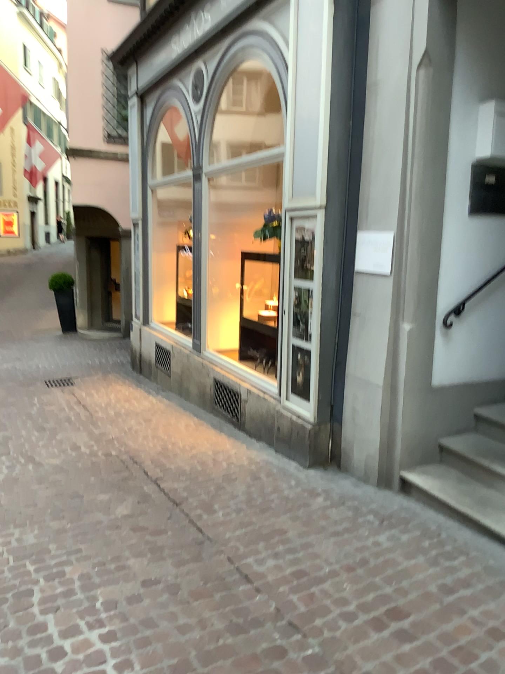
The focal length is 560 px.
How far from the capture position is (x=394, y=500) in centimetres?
351

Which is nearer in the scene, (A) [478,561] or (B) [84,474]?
(A) [478,561]

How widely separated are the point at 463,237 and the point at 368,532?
1933mm

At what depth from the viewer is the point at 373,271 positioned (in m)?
3.69

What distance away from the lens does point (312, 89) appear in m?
4.05

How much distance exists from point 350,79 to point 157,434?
10.7ft

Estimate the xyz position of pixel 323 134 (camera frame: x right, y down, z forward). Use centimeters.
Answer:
(52, -141, 402)

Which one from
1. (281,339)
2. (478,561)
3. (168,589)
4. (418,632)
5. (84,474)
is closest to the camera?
(418,632)

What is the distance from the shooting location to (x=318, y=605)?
8.16 ft

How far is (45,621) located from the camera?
2.38m

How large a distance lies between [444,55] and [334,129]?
89 cm

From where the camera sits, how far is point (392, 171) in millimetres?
3492

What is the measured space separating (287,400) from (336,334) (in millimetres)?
737

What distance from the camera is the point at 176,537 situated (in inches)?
126

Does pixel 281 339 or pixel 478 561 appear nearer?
pixel 478 561

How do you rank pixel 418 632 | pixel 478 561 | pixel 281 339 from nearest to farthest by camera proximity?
1. pixel 418 632
2. pixel 478 561
3. pixel 281 339

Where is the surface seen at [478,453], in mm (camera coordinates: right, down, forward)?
(1416, 767, 3475)

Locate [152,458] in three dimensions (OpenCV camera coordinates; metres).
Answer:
(-0.79, 1.03, 4.46)

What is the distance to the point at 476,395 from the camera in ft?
12.5

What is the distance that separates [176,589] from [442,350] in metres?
2.25

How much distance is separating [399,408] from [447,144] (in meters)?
1.70

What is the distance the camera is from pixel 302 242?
4270 millimetres

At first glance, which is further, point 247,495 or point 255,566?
point 247,495
